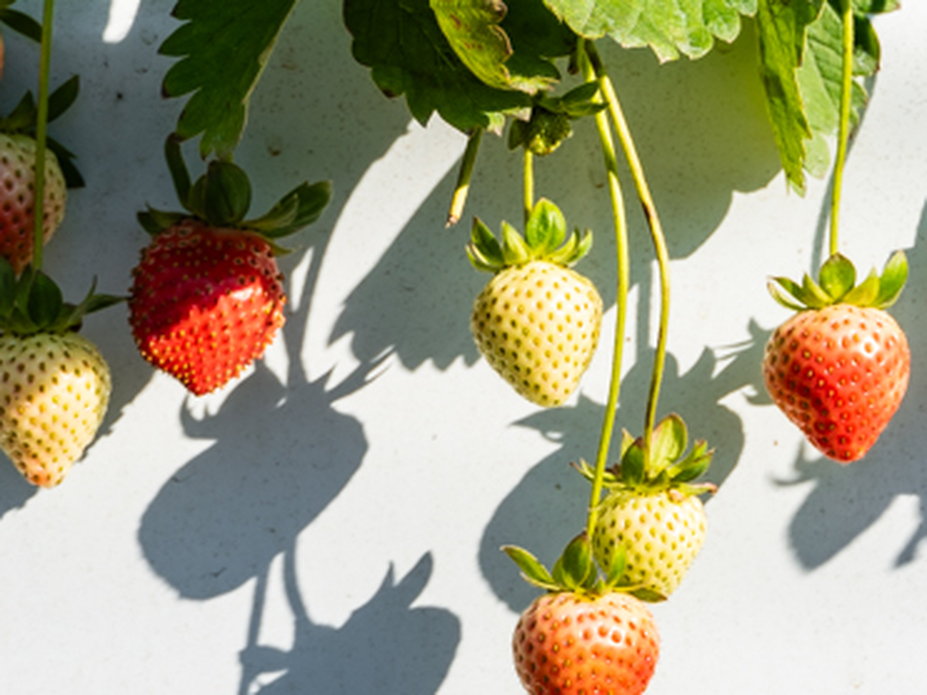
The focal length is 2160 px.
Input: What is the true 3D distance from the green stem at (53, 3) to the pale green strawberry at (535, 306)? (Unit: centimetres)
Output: 10.9 centimeters
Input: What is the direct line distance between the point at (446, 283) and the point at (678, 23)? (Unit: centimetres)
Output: 8.9 centimeters
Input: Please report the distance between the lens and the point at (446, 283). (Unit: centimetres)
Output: 42.4 centimeters
